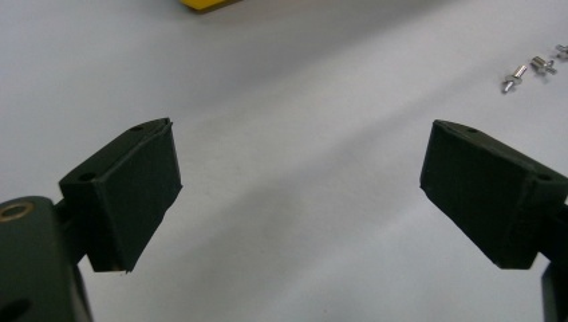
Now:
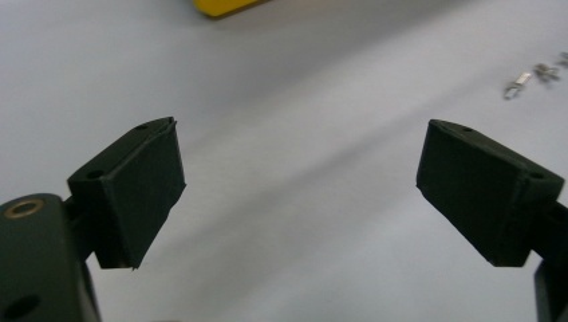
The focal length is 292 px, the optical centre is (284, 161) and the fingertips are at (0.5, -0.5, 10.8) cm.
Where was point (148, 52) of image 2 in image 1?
[130, 48]
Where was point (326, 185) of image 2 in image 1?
[320, 185]
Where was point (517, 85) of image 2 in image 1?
[514, 78]
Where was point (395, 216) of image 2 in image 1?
[395, 216]
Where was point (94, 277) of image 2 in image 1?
[86, 280]
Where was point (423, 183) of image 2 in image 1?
[428, 184]
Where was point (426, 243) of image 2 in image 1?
[429, 244]
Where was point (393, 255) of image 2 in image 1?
[393, 257]
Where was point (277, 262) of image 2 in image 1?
[270, 266]
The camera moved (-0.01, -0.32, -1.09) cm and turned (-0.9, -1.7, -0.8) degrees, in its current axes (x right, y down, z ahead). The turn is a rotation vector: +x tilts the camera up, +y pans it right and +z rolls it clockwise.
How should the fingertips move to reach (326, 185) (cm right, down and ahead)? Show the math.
Same point in image 1: (320, 185)
Lens distortion: small
Corrected for the turn = (320, 185) rotated by (0.9, 1.7, 0.8) degrees = (328, 181)
Parallax in y = 181 - 185 = -4 px, too small to triangulate
Depth by eye ≈ 16.5 cm
Right of the camera = (x - centre x) × depth / focal length = (326 - 284) × 16.5 / 292 = 2.4 cm
Down from the camera = (y - centre y) × depth / focal length = (185 - 161) × 16.5 / 292 = 1.4 cm
From the fingertips = (right, down, depth) - fingertips = (2.4, 1.4, 16.5) - (0.5, -0.5, 10.8) = (1.9, 1.9, 5.7) cm
Between the fingers? no
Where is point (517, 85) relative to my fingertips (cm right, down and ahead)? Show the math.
Same point in image 1: (514, 78)
Lens distortion: small, but the parallax is too slight for a reliable depth
Depth by eye ≈ 19.4 cm
Right of the camera ≈ 15.7 cm
Down from the camera ≈ -5.1 cm
From the fingertips = (right, down, depth) - fingertips = (15.7, -5.1, 19.4) - (0.5, -0.5, 10.8) = (15.2, -4.6, 8.6) cm
Between the fingers? no
